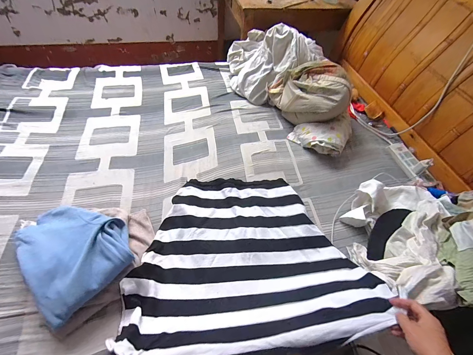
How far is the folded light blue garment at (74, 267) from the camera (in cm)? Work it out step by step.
Edges: (25, 282), (127, 226)
Real size: about 30.7 cm
Size in pixels = sqrt((127 - 25)^2 + (282 - 226)^2) = 116 px
Focal length: about 230 px
Depth = focal length * real size / size in pixels = 230 * 30.7 / 116 = 60.9 cm
